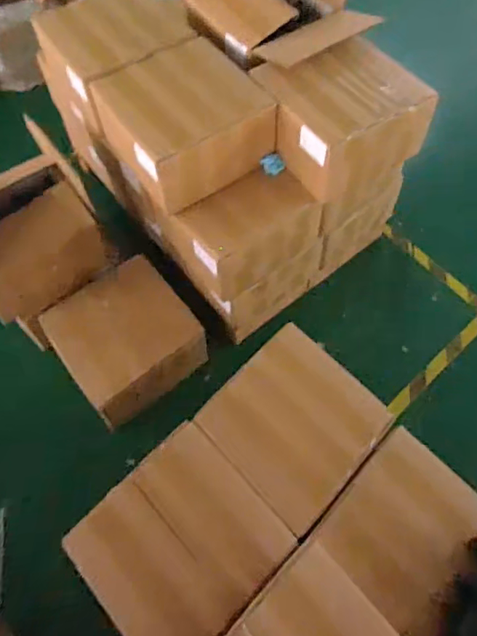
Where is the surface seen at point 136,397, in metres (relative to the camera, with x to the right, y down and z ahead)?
(-0.251, 0.170, 1.393)

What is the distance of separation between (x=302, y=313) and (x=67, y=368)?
0.71 m

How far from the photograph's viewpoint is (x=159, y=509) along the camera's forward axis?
109.9 centimetres

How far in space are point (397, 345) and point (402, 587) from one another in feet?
2.35

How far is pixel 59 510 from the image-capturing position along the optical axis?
4.546 ft

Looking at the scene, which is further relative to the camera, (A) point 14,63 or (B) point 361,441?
(A) point 14,63

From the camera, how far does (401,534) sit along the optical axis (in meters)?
1.09

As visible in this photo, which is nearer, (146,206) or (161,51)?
(161,51)

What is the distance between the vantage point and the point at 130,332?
1.42 m

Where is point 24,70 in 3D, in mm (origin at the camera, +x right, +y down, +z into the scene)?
(-971, -1141, 2238)

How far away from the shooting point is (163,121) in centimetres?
108.4

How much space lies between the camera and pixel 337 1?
4.103 ft

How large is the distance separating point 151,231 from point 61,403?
498mm

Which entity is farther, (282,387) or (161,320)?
(161,320)

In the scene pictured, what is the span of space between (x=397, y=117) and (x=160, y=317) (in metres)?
0.77

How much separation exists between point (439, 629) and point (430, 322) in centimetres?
84.2

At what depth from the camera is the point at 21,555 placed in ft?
4.29

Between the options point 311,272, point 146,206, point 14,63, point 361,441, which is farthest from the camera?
point 14,63

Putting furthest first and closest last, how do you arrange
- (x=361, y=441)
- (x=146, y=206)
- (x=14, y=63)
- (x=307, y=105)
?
(x=14, y=63) > (x=146, y=206) > (x=361, y=441) > (x=307, y=105)

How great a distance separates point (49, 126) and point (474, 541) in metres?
2.42

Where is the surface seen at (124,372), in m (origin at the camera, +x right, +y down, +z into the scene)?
(-0.281, 0.109, 1.385)

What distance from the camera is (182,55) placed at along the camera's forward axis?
1.18 metres

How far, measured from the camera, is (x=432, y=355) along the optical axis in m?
1.61
